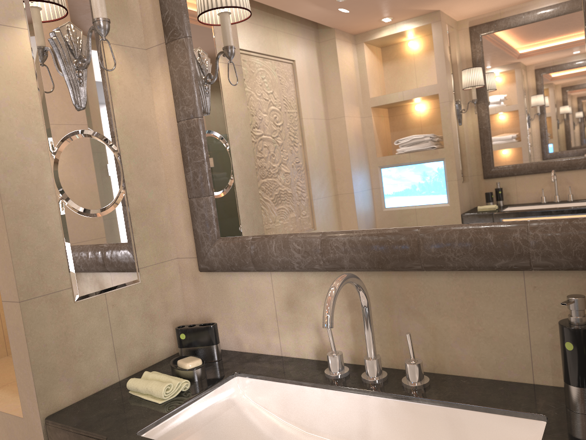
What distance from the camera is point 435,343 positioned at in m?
1.16

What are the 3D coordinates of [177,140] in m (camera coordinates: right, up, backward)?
(-0.35, 0.24, -1.51)

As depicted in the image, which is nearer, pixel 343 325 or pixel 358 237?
pixel 358 237

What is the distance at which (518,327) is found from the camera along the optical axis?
3.45ft

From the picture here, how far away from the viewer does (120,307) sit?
1400mm

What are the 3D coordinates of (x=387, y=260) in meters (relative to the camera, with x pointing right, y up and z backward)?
(0.21, -0.09, -1.15)

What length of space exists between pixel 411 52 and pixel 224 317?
0.90 m

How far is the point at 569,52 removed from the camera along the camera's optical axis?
3.01 ft

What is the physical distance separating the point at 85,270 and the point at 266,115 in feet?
2.02

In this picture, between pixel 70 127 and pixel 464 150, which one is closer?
pixel 464 150

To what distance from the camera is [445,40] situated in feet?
3.39

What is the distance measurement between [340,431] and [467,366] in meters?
0.32

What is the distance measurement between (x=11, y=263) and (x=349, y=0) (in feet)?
3.19

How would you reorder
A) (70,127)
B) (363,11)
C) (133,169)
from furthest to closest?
(133,169) → (70,127) → (363,11)

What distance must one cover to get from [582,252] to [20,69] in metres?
1.28

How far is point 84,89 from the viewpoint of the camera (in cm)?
133

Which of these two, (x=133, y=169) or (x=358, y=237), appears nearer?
(x=358, y=237)

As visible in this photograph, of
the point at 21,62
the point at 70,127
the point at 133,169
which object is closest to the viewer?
the point at 21,62

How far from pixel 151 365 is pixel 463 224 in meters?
0.96

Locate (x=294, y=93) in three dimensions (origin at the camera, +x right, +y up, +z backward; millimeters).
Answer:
(4, 311, -1244)

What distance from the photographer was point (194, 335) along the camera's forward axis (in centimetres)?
143

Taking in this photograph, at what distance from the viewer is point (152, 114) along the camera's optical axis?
5.04 feet

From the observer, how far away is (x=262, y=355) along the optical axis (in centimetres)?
143
